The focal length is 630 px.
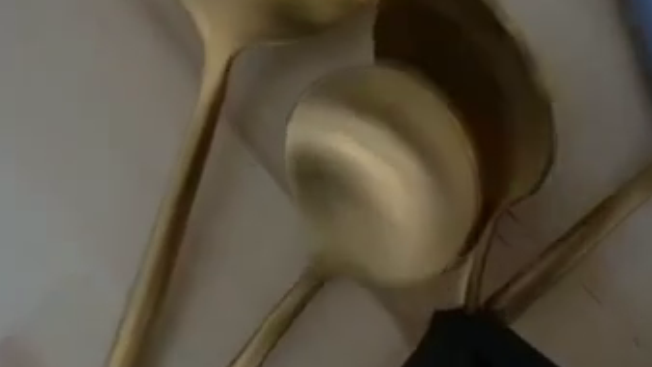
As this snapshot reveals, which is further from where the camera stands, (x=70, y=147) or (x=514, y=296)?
(x=70, y=147)

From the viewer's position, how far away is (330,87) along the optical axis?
0.095 meters

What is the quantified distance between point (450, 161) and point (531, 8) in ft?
0.114

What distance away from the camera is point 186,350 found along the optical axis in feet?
0.428

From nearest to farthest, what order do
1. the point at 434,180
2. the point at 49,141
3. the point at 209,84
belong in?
the point at 434,180, the point at 209,84, the point at 49,141

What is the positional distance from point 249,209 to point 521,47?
0.059 meters

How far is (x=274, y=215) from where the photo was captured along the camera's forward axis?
12.2cm

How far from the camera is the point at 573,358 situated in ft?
0.351

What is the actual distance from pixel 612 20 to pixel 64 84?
0.338ft

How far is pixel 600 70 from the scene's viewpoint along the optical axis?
3.99 inches

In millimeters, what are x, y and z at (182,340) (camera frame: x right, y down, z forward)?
(-29, 32, 131)

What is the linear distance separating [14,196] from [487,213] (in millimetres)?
98

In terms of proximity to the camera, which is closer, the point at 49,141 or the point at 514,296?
the point at 514,296

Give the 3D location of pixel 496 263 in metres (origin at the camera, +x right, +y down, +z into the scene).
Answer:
(0.030, 0.014, 0.106)

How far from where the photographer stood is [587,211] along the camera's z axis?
0.101 m

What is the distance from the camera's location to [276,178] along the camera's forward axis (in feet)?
0.399

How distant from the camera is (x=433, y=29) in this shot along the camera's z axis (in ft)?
0.317

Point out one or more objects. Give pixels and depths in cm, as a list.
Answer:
- gold spoons (386, 176): 9.1 cm
